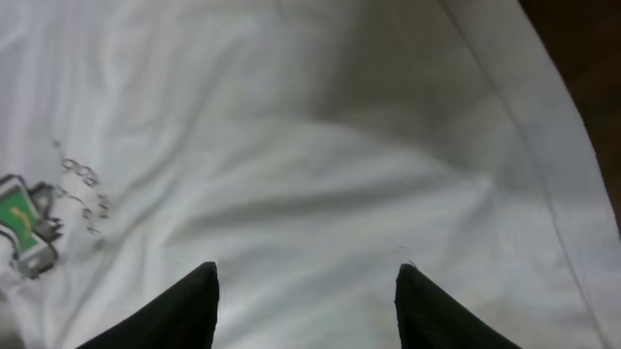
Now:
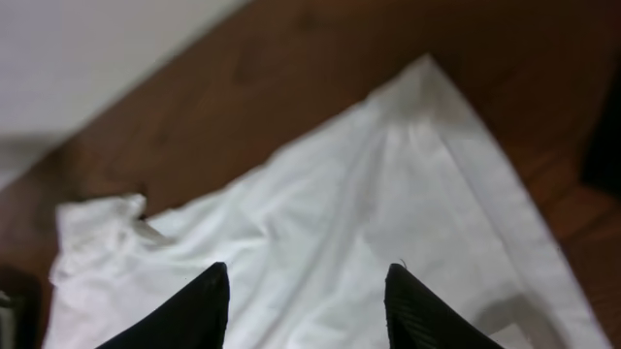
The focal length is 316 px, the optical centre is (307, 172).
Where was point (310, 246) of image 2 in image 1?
out of view
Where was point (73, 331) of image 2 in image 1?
out of view
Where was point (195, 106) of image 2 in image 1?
out of view
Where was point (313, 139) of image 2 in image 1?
out of view
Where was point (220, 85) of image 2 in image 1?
out of view
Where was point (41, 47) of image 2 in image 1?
out of view
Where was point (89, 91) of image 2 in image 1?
out of view
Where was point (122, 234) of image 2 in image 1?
out of view
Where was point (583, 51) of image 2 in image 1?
out of view
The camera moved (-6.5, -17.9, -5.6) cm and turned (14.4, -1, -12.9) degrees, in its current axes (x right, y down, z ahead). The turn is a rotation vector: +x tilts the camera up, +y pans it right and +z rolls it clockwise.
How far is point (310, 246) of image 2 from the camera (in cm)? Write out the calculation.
Match in image 1: out of view, so can't triangulate
Estimated depth ≈ 27.7 cm
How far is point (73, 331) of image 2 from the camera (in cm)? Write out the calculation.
Match in image 1: out of view, so can't triangulate
Estimated depth ≈ 41.8 cm
